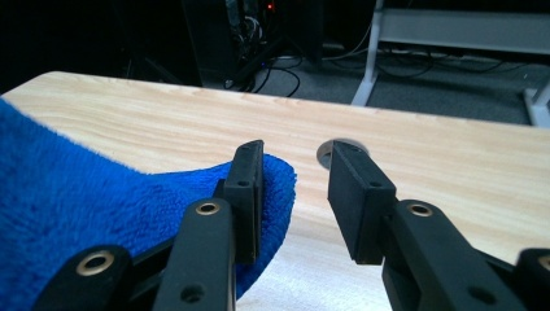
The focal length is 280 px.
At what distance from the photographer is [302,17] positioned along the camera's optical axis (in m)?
1.51

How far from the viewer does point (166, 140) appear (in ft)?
1.05

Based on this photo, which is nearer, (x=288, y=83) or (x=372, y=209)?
(x=372, y=209)

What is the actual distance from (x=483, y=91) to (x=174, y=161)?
5.321ft

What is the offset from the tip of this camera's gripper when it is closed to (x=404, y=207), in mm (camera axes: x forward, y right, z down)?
(-42, 24, 7)

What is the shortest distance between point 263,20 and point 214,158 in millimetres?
1660

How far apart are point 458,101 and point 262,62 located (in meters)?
1.09

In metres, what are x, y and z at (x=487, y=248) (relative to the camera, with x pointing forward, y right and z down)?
(0.193, 0.147, 0.064)

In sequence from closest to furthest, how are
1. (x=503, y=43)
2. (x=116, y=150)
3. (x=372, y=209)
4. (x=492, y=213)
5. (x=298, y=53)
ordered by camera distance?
(x=372, y=209), (x=492, y=213), (x=116, y=150), (x=503, y=43), (x=298, y=53)

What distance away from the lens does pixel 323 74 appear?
65.81 inches

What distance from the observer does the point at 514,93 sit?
135.2 cm

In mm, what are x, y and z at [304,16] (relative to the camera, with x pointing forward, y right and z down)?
(1474, 156, -731)

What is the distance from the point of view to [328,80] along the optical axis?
5.276 feet

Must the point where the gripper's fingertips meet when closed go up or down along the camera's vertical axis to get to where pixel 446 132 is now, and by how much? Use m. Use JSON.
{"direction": "up", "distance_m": 0.029}

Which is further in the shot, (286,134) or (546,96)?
(546,96)

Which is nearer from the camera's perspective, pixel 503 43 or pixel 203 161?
pixel 203 161

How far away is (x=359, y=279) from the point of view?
0.19m

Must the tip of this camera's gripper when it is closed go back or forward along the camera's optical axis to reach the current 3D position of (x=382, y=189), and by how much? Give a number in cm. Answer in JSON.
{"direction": "back", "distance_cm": 3.8}

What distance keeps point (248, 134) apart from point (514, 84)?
1.68 meters

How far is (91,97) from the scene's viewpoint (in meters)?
0.41

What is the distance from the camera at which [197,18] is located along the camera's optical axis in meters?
1.36

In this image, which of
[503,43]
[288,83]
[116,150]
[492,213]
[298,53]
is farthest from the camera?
[298,53]

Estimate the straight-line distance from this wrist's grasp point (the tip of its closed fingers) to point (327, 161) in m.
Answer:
0.16

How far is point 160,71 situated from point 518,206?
4.850 ft

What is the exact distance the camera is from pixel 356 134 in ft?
0.96

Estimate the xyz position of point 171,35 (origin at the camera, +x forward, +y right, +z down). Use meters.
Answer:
(1.324, -0.484, -0.566)

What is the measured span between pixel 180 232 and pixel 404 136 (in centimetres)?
27.0
